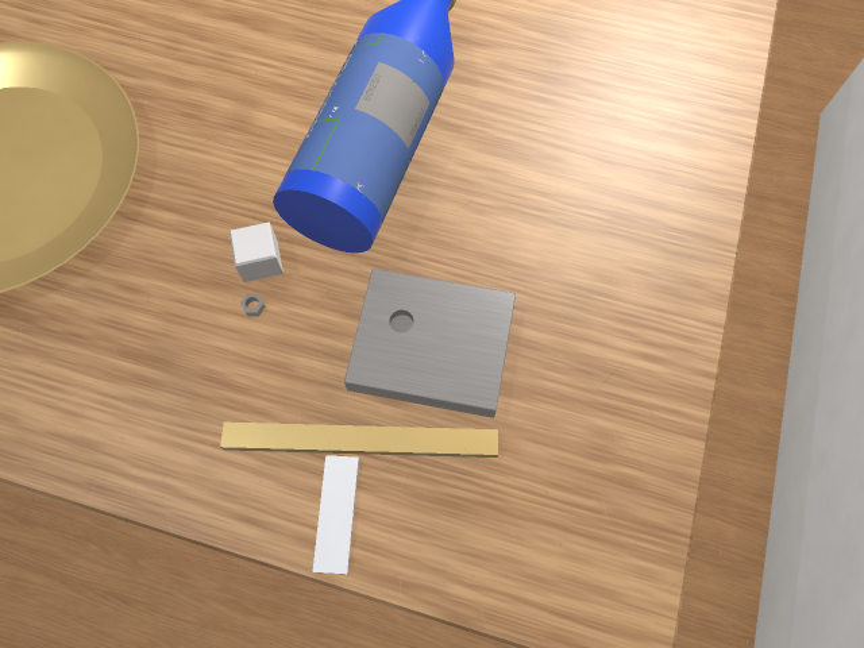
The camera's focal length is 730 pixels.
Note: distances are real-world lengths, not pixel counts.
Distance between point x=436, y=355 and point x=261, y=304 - 11.8 cm
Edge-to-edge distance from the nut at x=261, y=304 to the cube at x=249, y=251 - 1.1 cm
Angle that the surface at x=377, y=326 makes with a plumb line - 90 deg
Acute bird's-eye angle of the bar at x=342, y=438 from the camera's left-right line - 2 deg
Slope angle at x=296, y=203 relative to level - 90 deg
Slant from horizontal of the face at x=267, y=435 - 0 deg
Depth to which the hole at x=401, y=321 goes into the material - 0.9 cm
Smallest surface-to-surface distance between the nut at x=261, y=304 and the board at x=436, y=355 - 6.4 cm
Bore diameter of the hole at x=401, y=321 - 1.5 cm
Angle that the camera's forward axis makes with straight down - 22 deg
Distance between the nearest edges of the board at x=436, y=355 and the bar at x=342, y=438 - 0.9 cm
